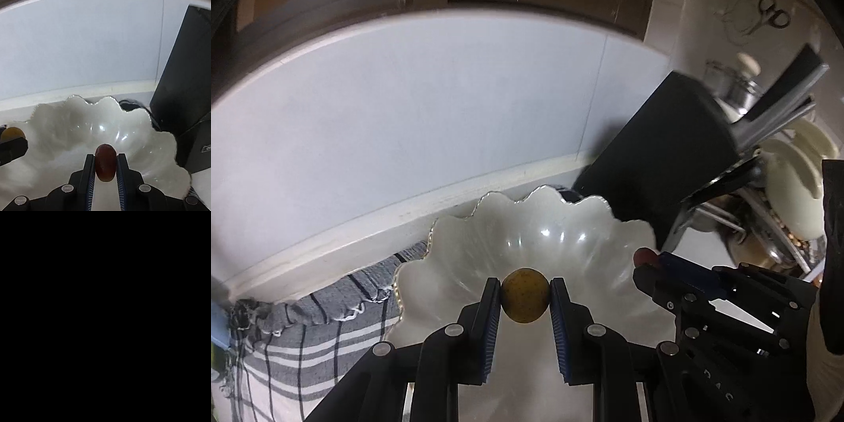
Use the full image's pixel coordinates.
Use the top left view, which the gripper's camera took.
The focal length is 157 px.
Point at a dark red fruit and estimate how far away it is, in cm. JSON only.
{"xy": [105, 166], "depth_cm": 11.8}
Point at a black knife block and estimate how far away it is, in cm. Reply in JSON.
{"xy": [194, 83], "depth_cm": 15.0}
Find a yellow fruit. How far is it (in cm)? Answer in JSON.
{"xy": [11, 133], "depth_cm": 12.5}
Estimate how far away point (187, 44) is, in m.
0.148
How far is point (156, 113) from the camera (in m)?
0.283
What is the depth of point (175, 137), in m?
0.194
